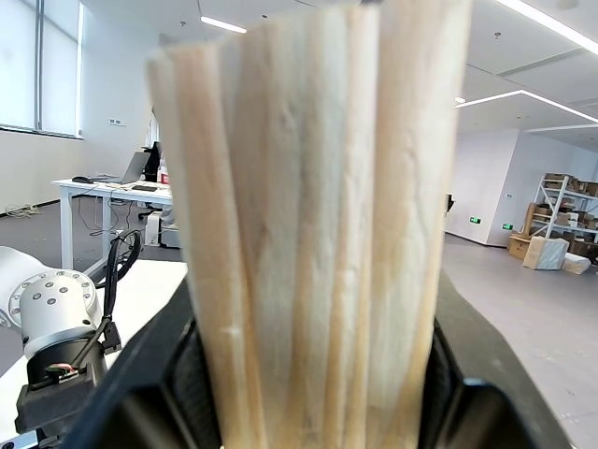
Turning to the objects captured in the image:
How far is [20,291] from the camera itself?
9.58 inches

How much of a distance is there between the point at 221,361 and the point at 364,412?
3.4cm

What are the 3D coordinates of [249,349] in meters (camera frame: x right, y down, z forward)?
(-0.013, 0.024, 0.062)

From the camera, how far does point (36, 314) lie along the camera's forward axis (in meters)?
0.228

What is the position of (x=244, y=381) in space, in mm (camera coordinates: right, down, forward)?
(-15, 32, 64)

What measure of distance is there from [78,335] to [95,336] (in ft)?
0.040

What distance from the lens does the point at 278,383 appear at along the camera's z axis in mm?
63

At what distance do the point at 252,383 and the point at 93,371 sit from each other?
0.711 feet

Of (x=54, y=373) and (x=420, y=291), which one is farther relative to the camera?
(x=54, y=373)

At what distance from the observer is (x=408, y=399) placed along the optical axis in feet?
0.204

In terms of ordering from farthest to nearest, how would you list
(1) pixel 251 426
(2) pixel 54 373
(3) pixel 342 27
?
(2) pixel 54 373 > (1) pixel 251 426 > (3) pixel 342 27

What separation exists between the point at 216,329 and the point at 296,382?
0.82 inches

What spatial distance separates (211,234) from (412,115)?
0.144 feet

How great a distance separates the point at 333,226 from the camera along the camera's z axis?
0.056 m

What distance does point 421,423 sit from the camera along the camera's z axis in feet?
0.207

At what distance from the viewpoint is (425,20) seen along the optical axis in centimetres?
4.7

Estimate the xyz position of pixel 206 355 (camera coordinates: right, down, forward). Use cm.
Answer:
(-2.3, 2.6, 6.3)

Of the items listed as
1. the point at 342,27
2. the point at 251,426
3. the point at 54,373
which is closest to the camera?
the point at 342,27

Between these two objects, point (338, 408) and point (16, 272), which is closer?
point (338, 408)

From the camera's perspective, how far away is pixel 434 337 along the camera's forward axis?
2.35 inches

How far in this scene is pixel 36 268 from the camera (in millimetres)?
270

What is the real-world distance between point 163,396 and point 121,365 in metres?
0.011

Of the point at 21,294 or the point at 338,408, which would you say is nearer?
the point at 338,408
